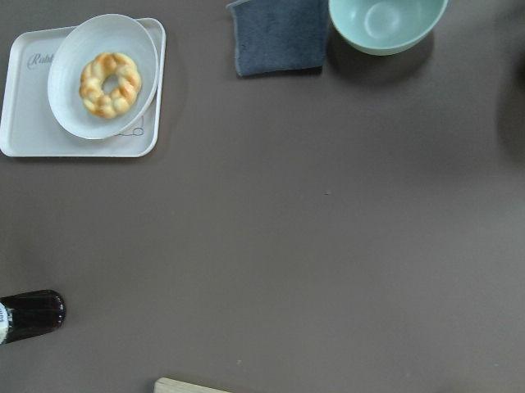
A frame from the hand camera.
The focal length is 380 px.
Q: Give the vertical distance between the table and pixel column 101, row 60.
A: 1.3 in
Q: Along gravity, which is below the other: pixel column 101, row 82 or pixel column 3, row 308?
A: pixel column 101, row 82
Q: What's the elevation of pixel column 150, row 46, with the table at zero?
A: 0.9 in
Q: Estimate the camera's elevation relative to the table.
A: 19.3 in
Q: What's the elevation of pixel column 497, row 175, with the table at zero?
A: 0.0 in
